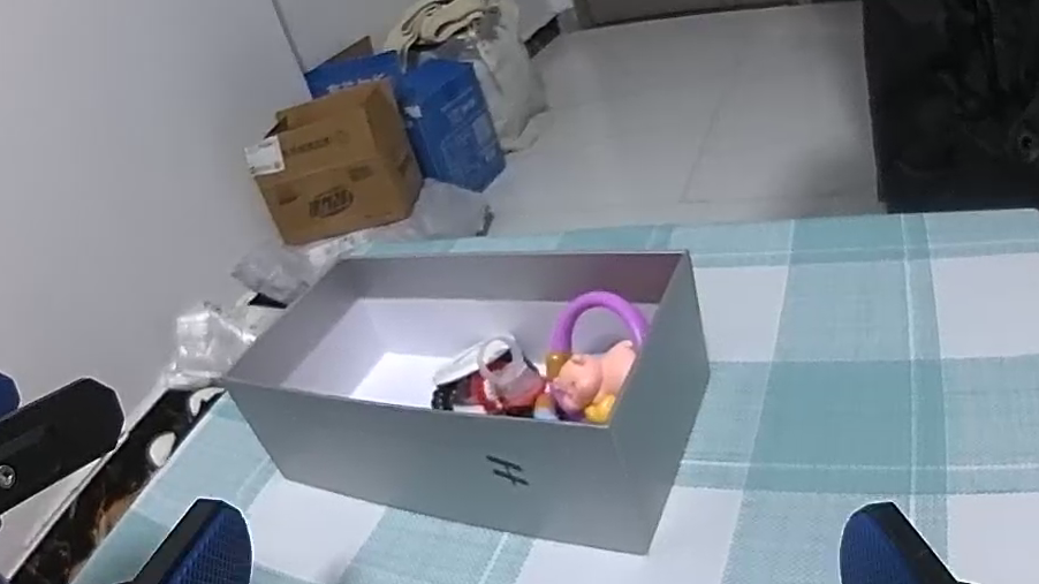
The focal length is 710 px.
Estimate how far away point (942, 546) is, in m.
0.193
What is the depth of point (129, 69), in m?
1.020
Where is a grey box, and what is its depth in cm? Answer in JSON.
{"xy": [591, 485], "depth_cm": 21.7}
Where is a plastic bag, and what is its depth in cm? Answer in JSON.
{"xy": [278, 272], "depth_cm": 123.7}
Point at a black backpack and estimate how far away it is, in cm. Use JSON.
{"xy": [976, 48], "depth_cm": 39.1}
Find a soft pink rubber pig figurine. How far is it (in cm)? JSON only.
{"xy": [585, 386], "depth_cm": 26.3}
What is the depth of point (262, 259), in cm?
126.2
